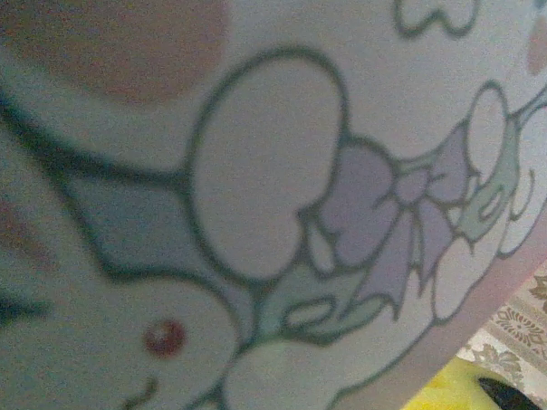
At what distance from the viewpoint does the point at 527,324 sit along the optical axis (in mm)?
476

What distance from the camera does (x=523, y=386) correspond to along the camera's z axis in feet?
1.546

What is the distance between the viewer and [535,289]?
475 mm

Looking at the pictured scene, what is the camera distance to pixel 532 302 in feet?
1.561

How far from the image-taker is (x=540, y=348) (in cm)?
46.5

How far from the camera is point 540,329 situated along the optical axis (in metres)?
0.468

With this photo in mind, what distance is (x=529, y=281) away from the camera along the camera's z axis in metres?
0.481

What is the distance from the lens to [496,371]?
491 millimetres
